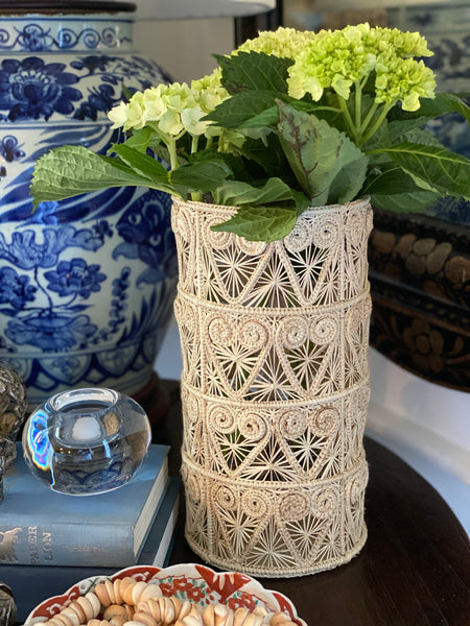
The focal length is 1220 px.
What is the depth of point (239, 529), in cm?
96.8
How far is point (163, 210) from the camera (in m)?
1.18
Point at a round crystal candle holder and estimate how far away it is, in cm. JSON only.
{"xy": [87, 440], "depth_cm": 96.8}
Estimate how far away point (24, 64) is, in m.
1.12
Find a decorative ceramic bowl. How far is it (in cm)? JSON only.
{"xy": [183, 588], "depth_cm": 90.9}
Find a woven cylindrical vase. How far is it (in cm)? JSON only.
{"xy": [273, 390], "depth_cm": 93.1}
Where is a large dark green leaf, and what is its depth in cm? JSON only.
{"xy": [84, 174], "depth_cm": 91.6}
